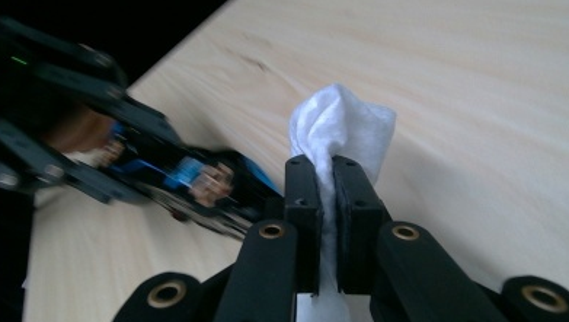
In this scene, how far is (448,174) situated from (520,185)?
2.7 centimetres

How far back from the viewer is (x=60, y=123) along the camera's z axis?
0.21 m

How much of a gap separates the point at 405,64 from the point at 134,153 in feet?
0.55

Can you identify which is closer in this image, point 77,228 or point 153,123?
point 153,123

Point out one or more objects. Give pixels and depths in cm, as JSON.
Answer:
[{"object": "white wipe", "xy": [339, 127], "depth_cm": 9.9}]

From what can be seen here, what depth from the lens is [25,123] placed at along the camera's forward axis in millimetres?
187

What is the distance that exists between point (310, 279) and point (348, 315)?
0.02 m

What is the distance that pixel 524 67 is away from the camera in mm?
155

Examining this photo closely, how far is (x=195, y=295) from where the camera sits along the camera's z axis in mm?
54

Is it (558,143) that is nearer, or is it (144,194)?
(558,143)

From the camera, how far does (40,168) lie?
16.5cm

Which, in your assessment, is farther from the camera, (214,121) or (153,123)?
(214,121)

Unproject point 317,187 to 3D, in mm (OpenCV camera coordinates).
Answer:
(10, 7, 90)

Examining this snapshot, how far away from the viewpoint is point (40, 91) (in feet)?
0.61

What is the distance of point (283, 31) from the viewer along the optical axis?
30.3 cm

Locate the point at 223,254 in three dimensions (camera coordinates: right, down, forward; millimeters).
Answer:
(-34, 53, 179)

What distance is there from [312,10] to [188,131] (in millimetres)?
163

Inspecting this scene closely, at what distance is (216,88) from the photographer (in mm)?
301
